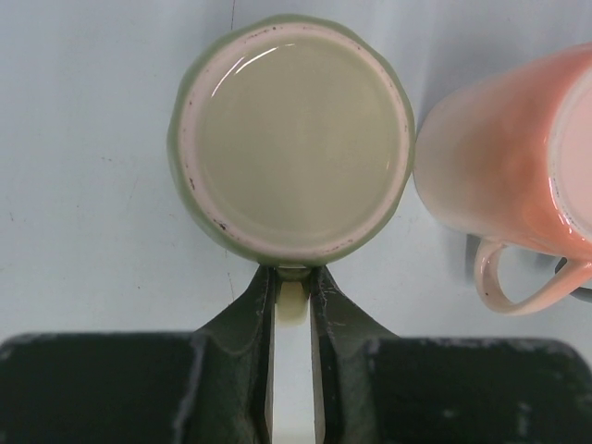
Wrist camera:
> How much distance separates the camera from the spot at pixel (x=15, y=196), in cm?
17.9 cm
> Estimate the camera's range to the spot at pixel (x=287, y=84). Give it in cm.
10.4 cm
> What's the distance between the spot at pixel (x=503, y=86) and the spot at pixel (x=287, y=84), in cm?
9.9 cm
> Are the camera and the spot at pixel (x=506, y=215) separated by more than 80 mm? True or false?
true
